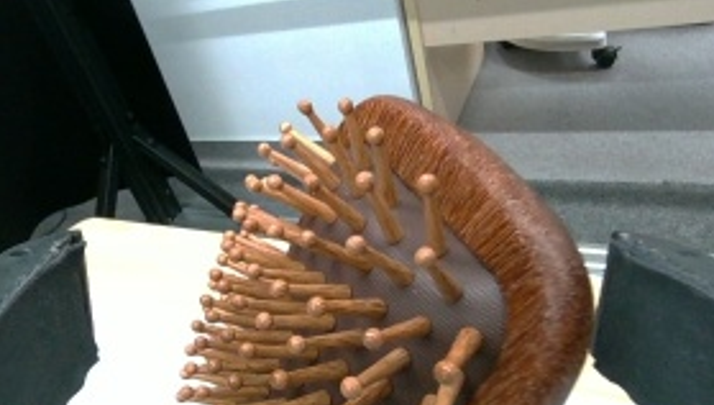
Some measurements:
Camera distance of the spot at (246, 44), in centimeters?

~146.3 centimeters

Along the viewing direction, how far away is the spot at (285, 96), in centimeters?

~152.8 centimeters

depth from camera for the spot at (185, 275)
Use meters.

~0.421 meters

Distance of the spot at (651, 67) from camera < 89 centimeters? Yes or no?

no

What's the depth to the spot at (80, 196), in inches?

~59.6 inches

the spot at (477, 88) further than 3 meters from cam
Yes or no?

no

